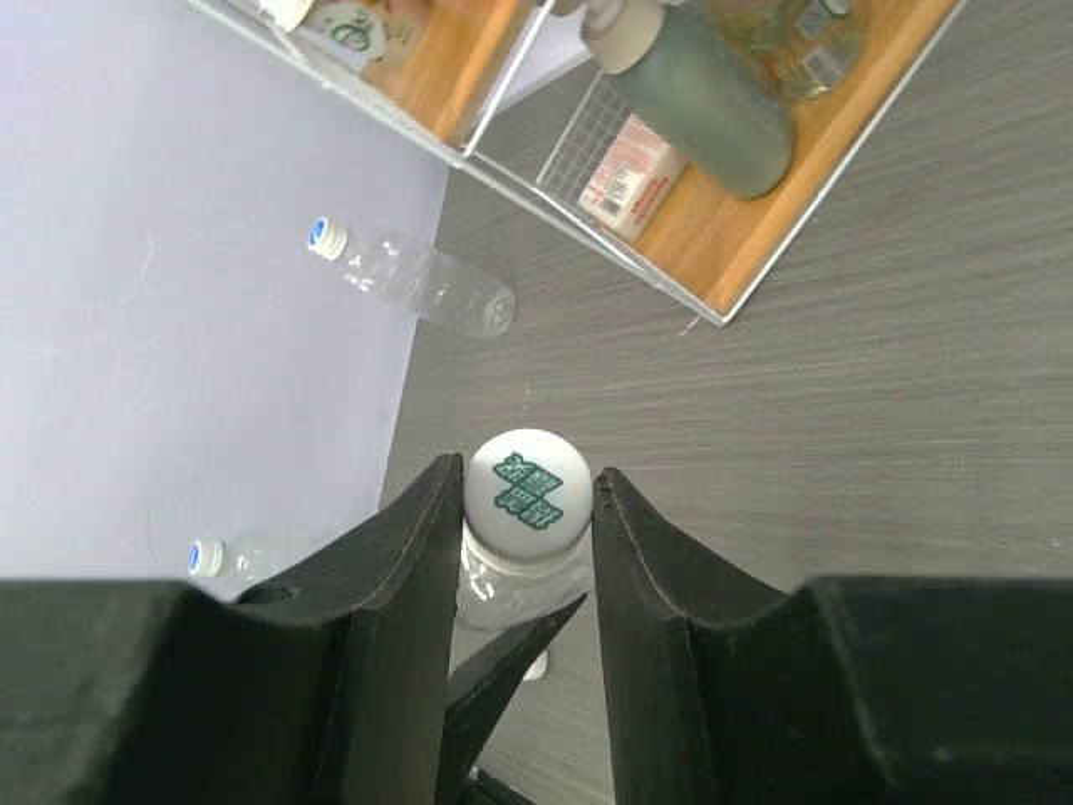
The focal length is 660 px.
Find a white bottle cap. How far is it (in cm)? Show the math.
Location: (527, 490)
Opposite edges: (528, 430), (528, 574)
Size in the image = 574 − 430 = 144 px
Physical size ≈ 3.1 cm
Distance from the camera = focal length × physical size / size in the image = 660 × 3.1 / 144 = 14.2 cm
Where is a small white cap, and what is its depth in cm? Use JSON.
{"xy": [207, 554], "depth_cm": 58.0}
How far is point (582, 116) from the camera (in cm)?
55.6
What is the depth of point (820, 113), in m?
0.444
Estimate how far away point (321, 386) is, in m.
0.802
